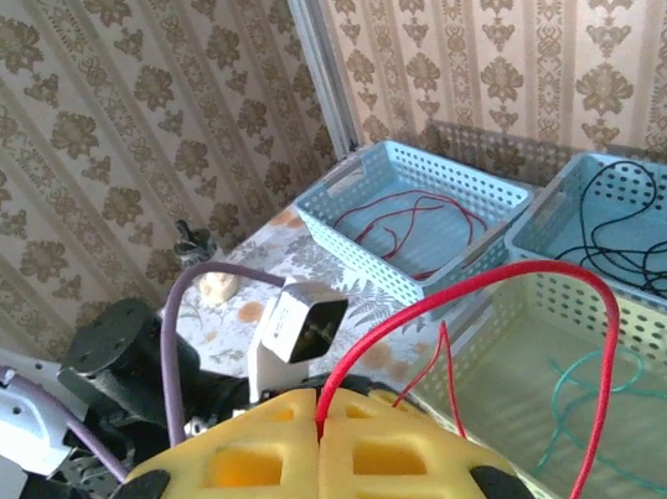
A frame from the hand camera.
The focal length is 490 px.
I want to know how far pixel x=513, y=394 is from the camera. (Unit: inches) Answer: Looks like 20.8 inches.
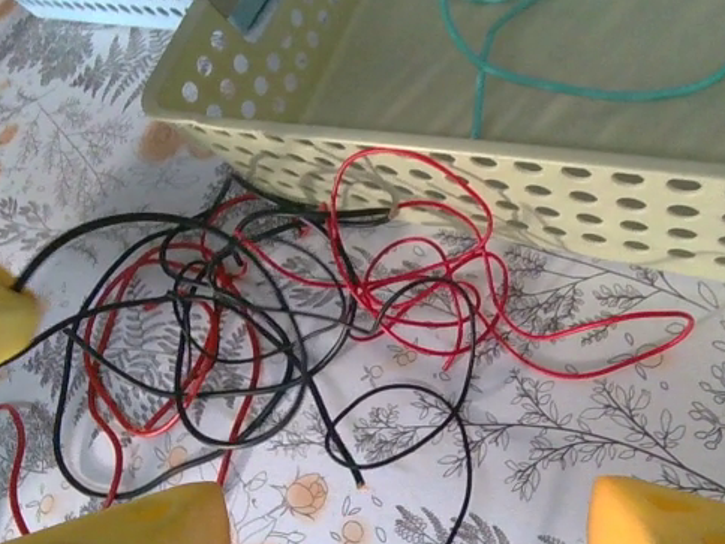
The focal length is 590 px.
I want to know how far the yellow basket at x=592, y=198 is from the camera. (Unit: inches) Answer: Looks like 7.1 inches.
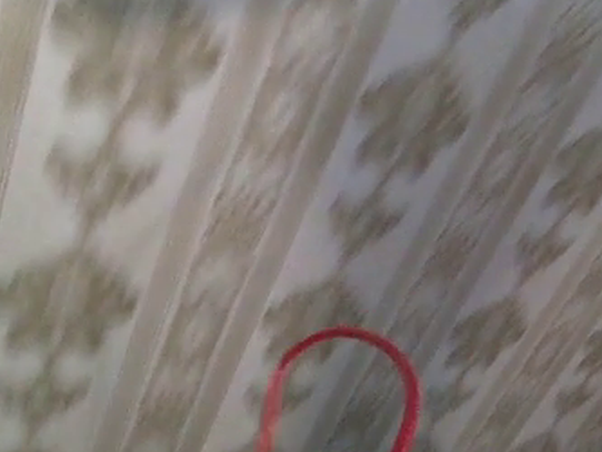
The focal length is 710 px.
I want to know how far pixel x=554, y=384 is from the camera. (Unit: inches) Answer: Looks like 21.7 inches.
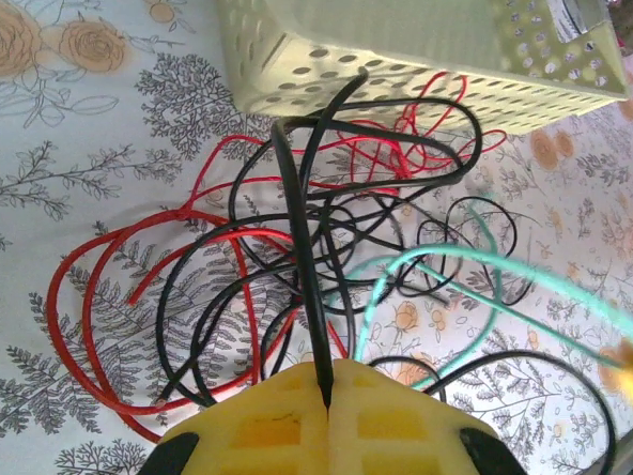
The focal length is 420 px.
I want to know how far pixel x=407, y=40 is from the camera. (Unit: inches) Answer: Looks like 12.1 inches.
